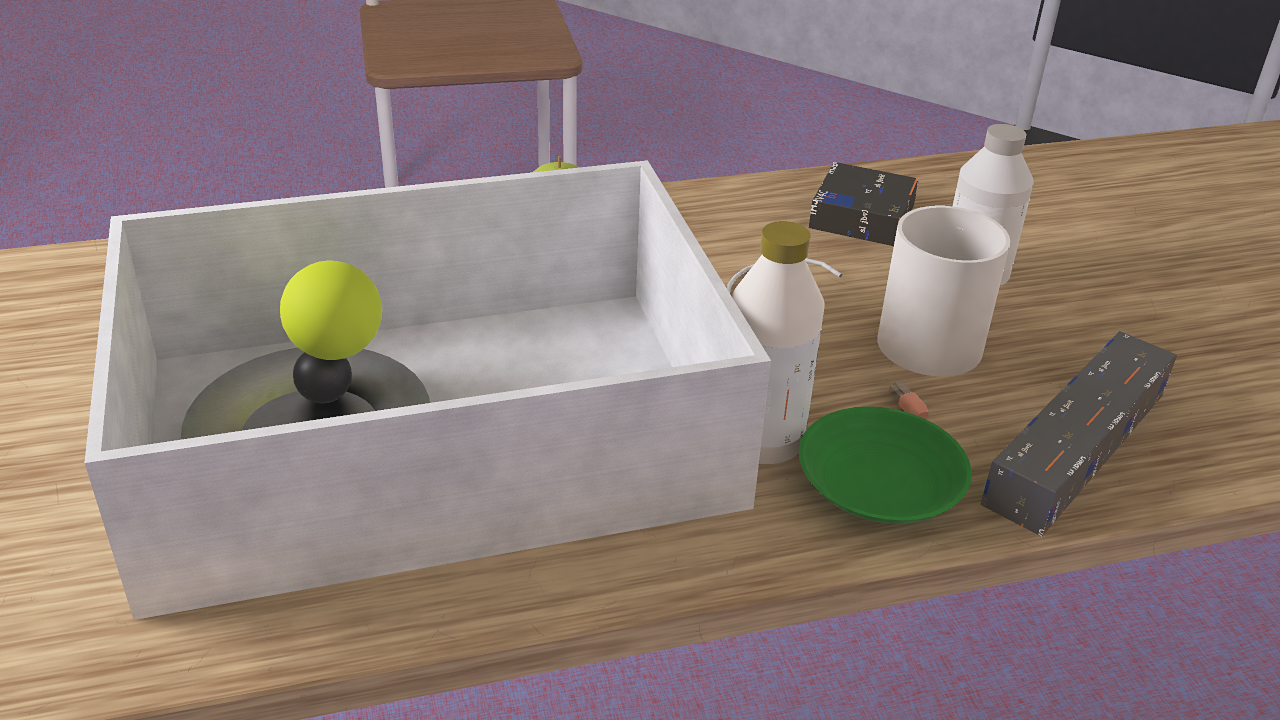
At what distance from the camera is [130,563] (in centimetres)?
68.4

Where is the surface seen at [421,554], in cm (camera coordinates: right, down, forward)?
(-13.2, 11.7, 74.2)

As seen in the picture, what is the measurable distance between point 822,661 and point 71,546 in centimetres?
132.9

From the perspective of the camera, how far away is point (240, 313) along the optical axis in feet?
2.949

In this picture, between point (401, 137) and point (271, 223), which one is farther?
point (401, 137)

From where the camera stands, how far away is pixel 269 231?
2.845 feet

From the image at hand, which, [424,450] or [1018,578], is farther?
[1018,578]

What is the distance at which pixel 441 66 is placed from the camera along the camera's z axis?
247.9 centimetres

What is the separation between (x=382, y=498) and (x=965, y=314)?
0.439m

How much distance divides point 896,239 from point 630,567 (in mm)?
323

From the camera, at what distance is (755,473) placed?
781 mm

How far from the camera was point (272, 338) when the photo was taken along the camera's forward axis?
919 mm

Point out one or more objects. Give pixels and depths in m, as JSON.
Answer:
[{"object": "mug", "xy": [941, 291], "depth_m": 0.879}, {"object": "bowl", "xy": [884, 464], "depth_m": 0.834}]

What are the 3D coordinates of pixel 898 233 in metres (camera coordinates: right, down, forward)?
(0.188, -0.092, 0.894)

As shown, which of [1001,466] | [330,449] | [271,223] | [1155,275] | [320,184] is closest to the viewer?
[330,449]

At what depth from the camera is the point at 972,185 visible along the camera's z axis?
38.52 inches

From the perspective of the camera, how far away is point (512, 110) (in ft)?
11.094

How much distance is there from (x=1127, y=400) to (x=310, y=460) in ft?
1.774
